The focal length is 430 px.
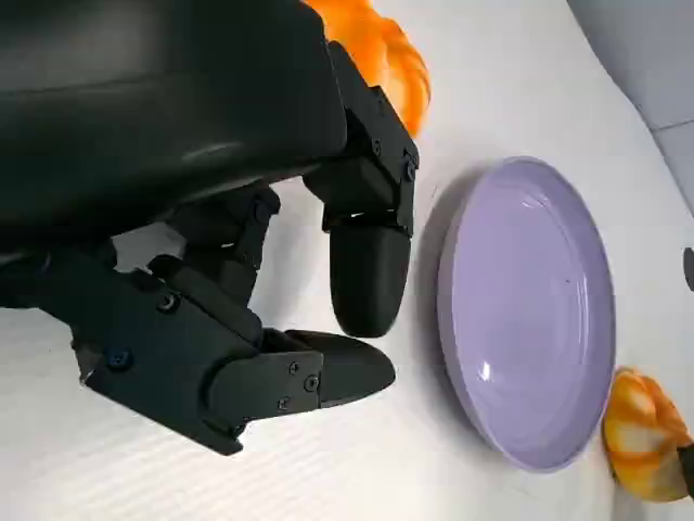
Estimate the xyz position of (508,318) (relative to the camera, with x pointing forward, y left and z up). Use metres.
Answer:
(0.280, -0.102, -0.037)

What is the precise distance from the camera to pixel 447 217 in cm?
25.8

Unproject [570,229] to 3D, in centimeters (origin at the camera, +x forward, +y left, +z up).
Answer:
(32.7, -16.8, 2.5)

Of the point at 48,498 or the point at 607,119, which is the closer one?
the point at 48,498

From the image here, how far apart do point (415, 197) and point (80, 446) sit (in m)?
0.191

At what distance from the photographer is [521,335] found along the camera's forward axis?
28.7 cm

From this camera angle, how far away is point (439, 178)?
25.8 cm

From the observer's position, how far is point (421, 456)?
22.7 centimetres

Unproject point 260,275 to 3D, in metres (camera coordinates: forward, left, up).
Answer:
(0.184, 0.040, -0.006)

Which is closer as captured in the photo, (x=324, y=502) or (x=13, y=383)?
(x=13, y=383)

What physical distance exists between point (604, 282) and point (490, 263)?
0.122 m

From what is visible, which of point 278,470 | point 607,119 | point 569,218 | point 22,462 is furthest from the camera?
point 607,119

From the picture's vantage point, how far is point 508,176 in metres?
0.282

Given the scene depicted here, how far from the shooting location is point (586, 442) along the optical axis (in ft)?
0.936

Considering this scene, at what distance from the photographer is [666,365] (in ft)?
1.446

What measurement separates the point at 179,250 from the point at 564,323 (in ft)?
0.919

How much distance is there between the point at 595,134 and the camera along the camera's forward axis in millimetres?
391

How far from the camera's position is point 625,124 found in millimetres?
436

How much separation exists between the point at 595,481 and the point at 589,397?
81 mm

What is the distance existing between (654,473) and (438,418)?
20.8cm

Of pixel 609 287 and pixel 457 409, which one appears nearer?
pixel 457 409

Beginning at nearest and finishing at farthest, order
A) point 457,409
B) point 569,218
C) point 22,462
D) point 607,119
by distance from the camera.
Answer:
1. point 22,462
2. point 457,409
3. point 569,218
4. point 607,119

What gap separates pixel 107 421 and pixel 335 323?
0.329ft
